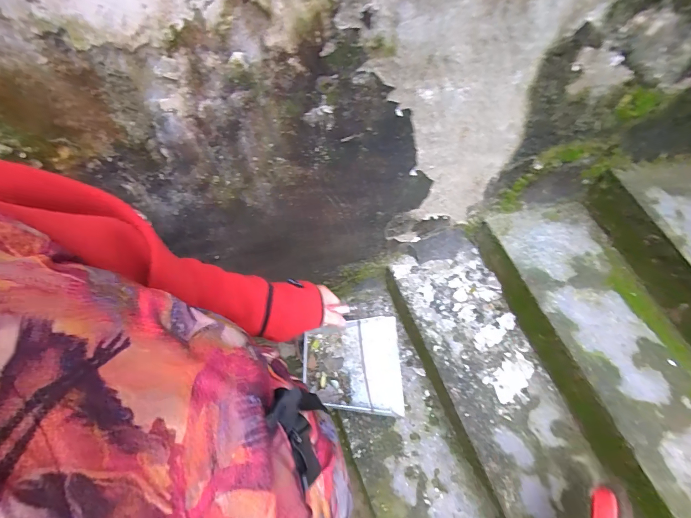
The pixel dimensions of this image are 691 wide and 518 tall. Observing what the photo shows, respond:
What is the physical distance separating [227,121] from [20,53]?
29.5 centimetres

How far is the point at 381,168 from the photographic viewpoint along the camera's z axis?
0.816 meters

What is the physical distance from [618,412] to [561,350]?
175mm

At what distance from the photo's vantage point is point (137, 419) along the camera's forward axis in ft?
0.603

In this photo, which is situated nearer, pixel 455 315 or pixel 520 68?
pixel 520 68

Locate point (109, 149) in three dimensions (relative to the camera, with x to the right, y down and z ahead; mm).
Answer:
(-436, -203, 633)

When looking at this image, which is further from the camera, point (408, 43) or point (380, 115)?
point (380, 115)

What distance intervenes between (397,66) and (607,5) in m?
0.394

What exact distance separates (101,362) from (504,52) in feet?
2.619

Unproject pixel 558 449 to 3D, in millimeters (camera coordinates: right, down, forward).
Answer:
(566, 504, 906)

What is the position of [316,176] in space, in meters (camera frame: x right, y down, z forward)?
(-0.067, -0.193, 0.798)

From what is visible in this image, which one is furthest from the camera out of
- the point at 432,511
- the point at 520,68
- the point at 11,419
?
the point at 432,511

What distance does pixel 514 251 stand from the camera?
97.8 centimetres

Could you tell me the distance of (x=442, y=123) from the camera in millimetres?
754

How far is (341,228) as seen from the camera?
37.67 inches

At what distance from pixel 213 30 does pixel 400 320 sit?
0.946 m

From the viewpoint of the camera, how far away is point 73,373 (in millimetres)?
175

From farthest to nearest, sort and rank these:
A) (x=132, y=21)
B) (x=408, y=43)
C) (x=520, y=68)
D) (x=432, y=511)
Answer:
(x=432, y=511)
(x=520, y=68)
(x=408, y=43)
(x=132, y=21)

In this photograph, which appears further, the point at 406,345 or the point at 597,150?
the point at 406,345

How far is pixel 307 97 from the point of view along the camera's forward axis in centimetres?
65.6

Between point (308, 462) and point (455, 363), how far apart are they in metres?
0.808

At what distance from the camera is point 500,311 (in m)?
1.051

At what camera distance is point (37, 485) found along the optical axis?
135 mm
